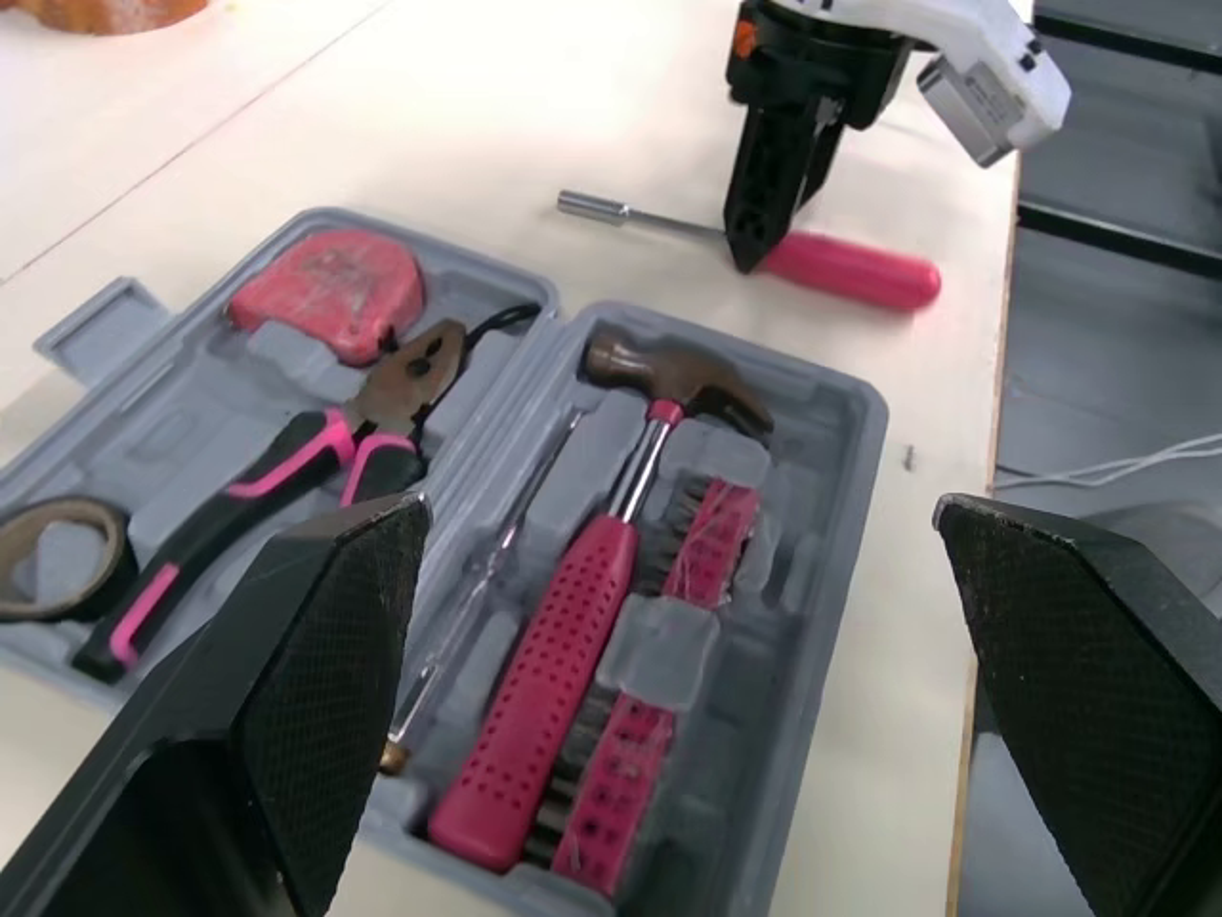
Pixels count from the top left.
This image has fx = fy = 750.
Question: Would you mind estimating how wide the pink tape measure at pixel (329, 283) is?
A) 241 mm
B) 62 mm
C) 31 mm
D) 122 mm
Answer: B) 62 mm

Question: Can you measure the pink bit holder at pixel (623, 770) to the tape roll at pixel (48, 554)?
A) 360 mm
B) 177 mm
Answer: B) 177 mm

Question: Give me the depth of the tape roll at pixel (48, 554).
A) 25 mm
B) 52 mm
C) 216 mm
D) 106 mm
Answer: C) 216 mm

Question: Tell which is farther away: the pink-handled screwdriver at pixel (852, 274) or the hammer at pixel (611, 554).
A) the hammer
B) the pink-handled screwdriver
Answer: B) the pink-handled screwdriver

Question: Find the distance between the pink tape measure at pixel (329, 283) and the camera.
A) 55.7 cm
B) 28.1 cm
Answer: B) 28.1 cm

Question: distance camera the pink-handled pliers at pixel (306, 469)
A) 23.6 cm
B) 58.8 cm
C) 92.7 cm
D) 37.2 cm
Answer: A) 23.6 cm

